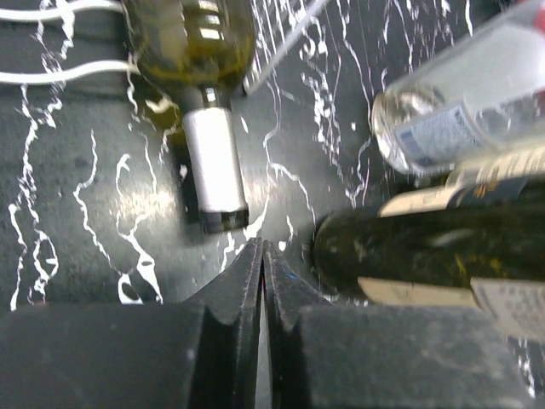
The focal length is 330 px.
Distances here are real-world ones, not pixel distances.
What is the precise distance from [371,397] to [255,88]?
254mm

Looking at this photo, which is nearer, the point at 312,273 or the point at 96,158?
the point at 96,158

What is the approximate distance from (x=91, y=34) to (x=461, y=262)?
0.25 m

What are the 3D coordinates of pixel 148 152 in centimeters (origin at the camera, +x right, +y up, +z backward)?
(-7.9, 3.6, -22.2)

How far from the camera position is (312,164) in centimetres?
27.3

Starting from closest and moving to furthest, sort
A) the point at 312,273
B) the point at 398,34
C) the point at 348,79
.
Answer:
the point at 312,273
the point at 348,79
the point at 398,34

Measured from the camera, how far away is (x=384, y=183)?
30.0 centimetres

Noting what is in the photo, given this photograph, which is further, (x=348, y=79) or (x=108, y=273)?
(x=348, y=79)

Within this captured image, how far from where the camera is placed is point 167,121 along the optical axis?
0.23 metres

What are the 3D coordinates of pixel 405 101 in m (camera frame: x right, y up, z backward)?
(0.112, 0.085, -0.267)

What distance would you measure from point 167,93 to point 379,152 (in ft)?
0.64

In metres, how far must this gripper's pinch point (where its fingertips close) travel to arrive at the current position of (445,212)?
0.09

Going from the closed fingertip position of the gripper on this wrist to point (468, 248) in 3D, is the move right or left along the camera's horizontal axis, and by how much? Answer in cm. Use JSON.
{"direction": "right", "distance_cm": 9.0}

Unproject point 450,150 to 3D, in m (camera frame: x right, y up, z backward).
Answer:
(0.139, 0.043, -0.249)

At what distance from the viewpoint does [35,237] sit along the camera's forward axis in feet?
0.63

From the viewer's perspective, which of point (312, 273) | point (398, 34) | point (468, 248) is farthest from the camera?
point (398, 34)

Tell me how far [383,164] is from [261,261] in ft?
0.71

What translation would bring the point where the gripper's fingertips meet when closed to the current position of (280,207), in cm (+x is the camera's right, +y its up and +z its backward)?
(1.3, 1.8, -10.7)

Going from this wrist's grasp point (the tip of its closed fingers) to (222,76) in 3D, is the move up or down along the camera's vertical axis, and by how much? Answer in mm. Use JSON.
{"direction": "up", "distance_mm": 92}

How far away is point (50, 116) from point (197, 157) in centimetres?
9.9

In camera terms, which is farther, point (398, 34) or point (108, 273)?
point (398, 34)

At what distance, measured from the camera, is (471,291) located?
0.469ft

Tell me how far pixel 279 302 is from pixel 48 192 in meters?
0.18

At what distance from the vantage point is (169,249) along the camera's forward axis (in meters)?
0.22

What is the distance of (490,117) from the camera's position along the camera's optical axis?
0.705 ft

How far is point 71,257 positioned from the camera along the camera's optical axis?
0.649ft

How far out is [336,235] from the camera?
23.6 centimetres
